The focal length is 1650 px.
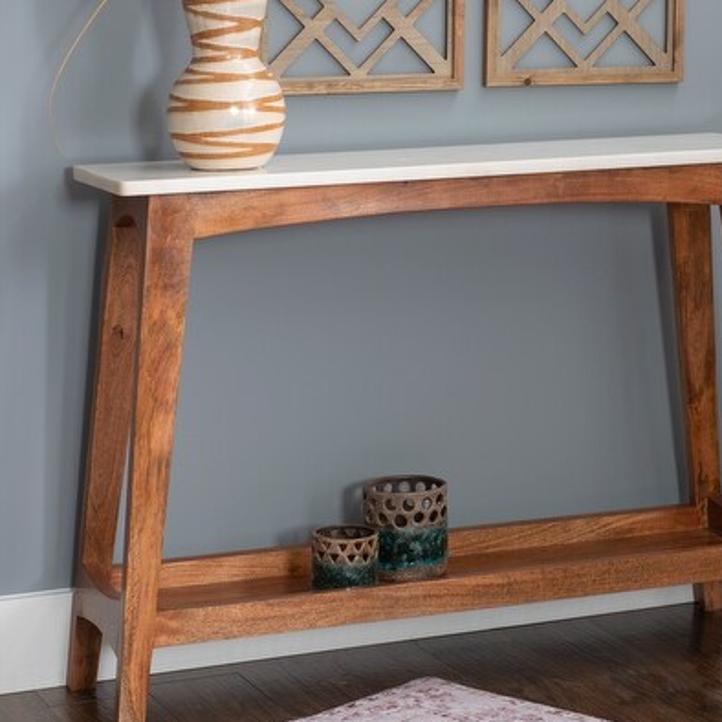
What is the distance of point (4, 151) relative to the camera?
2.73m

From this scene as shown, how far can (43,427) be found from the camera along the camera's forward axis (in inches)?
112

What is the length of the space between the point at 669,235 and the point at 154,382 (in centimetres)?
113

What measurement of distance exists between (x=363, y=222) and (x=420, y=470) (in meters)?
0.48

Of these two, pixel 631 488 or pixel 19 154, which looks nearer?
pixel 19 154

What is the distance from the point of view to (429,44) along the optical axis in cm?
297

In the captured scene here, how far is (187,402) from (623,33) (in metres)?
1.08

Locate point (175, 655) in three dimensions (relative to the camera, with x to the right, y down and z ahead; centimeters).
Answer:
(-33, 52, 296)

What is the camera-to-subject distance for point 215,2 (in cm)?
254

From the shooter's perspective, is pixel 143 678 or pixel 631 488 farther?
pixel 631 488

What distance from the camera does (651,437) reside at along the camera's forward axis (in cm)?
327

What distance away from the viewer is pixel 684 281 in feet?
10.3

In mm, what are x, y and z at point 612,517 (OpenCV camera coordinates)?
(488, 304, 3184)

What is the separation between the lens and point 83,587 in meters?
2.83

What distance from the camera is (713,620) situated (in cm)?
323

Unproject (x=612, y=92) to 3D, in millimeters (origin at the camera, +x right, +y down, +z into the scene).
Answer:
(483, -514, 3128)

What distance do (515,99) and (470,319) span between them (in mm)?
420

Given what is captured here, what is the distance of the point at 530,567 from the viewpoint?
9.55 ft

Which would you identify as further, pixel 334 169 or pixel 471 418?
pixel 471 418

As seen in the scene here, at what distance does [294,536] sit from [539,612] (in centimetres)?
54

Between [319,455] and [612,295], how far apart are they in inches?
26.3
